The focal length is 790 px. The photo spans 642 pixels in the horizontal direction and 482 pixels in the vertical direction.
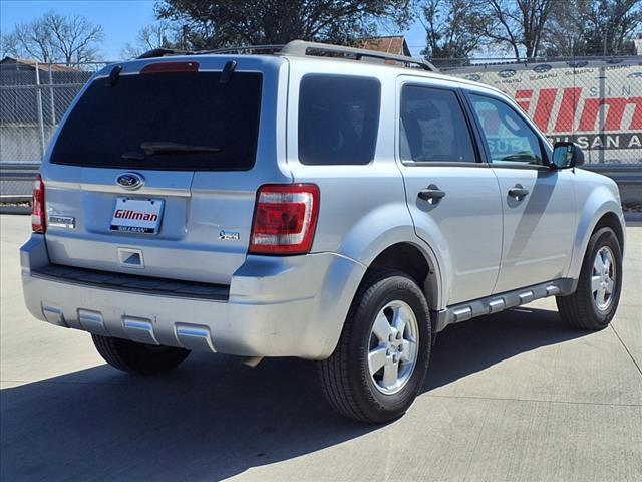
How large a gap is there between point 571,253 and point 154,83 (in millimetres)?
3326

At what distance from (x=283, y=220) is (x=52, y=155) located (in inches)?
64.5

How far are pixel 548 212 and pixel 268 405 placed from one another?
2.40m

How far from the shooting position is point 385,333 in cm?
434

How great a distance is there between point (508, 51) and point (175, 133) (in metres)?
48.7

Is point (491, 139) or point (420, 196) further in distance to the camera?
point (491, 139)

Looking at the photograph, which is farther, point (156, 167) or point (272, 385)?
point (272, 385)

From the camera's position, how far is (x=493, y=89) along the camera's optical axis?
5.59 meters

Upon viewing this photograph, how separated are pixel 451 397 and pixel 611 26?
45.0 meters

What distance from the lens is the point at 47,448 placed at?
4.38 m

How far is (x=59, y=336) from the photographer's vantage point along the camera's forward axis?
21.6 ft

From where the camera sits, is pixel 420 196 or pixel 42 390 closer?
pixel 420 196

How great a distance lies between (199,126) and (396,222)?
116 cm

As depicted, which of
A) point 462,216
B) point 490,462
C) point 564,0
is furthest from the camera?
point 564,0

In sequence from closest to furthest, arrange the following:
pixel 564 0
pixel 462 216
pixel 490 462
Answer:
pixel 490 462 → pixel 462 216 → pixel 564 0

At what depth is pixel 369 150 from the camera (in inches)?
170

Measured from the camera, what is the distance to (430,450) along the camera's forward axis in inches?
161

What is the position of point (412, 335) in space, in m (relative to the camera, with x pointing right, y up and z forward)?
(0.53, -0.54, 4.55)

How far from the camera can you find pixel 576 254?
595 cm

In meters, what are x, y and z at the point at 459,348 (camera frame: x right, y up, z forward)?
(1.04, -0.81, 5.95)

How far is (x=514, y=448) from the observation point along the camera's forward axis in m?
4.08

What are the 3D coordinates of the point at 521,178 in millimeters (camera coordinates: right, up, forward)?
(1364, 427, 5402)

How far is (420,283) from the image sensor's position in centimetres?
477
